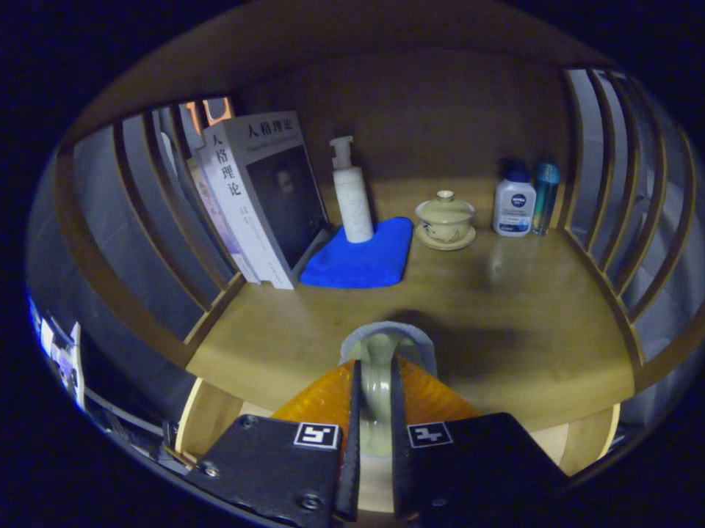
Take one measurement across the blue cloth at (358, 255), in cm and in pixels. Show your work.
Actual size ≈ 13.5 cm
Edges: (308, 262), (408, 249)
Apparent size = √((408 - 308)² + (262 - 249)²) = 101 px
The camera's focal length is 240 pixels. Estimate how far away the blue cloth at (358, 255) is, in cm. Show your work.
Depth = focal length × actual size / apparent size = 240 × 13.5 / 101 = 32.1 cm
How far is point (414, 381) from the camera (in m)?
0.104
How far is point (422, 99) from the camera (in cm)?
23.7
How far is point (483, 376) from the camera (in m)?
0.171
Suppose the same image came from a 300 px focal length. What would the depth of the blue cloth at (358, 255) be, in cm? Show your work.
Depth = focal length × actual size / apparent size = 300 × 13.5 / 101 = 40.1 cm
